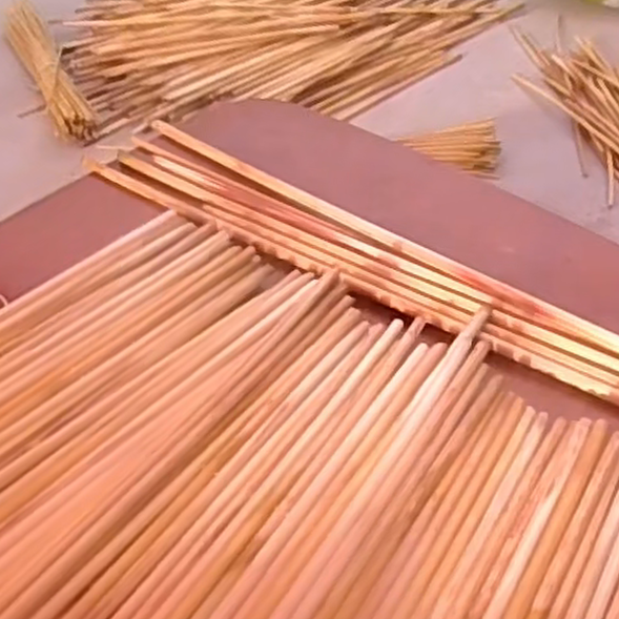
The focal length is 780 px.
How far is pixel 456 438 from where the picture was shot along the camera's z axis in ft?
1.532

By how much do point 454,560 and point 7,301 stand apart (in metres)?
0.365

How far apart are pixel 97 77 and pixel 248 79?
295 millimetres

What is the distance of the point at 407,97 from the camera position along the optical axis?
1.497 m

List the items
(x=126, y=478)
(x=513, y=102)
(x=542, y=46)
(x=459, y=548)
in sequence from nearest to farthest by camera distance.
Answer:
(x=459, y=548) → (x=126, y=478) → (x=513, y=102) → (x=542, y=46)

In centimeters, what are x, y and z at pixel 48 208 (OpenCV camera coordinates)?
(-22.5, -8.7, 69.1)

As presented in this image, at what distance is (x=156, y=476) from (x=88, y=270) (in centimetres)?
19.2

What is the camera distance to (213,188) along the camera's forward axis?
67.0 centimetres

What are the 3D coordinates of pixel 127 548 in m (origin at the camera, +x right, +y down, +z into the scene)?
(-0.100, 0.132, 0.437)

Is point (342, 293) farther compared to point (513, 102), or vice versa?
point (513, 102)

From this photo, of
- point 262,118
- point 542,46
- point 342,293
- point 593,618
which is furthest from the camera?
point 542,46

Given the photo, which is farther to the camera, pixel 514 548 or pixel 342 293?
pixel 342 293

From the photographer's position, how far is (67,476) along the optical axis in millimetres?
468

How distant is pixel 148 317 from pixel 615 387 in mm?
323

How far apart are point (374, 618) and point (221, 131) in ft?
1.624

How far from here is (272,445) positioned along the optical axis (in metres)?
0.479

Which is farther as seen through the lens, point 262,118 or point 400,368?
point 262,118

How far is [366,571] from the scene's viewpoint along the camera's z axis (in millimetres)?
414

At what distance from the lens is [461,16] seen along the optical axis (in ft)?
5.667

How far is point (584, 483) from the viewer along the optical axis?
424 mm

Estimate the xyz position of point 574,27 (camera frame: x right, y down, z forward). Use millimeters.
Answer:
(579, -616, 1685)

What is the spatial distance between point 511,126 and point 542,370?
3.324 ft

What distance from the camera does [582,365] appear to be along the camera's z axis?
1.680ft
